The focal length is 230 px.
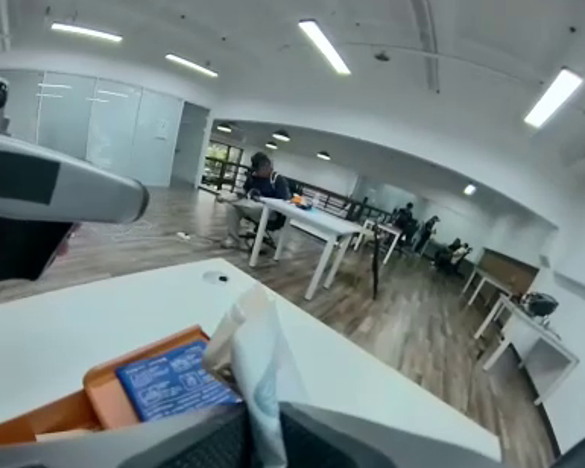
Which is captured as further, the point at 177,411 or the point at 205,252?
the point at 205,252

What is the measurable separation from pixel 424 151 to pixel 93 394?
4.669m

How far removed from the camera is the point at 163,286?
41.1 centimetres

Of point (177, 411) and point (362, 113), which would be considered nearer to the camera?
point (177, 411)

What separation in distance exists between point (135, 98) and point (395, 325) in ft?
20.723

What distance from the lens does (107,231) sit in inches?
86.39

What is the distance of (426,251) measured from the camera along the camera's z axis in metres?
5.495

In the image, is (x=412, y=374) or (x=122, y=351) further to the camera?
(x=412, y=374)

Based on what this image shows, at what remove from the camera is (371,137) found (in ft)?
13.855

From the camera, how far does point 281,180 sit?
2703 millimetres

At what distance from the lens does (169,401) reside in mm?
127

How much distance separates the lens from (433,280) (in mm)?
4868

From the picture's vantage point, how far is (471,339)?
8.281 ft

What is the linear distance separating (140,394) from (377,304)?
2740 millimetres

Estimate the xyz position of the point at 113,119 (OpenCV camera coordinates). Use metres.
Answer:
(-3.634, -2.653, 3.979)

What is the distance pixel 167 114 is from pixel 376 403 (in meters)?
6.422

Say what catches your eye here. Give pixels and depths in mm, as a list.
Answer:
- blue packet (175,383): 146 mm

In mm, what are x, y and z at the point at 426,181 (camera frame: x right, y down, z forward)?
(3119, -1323, 5200)
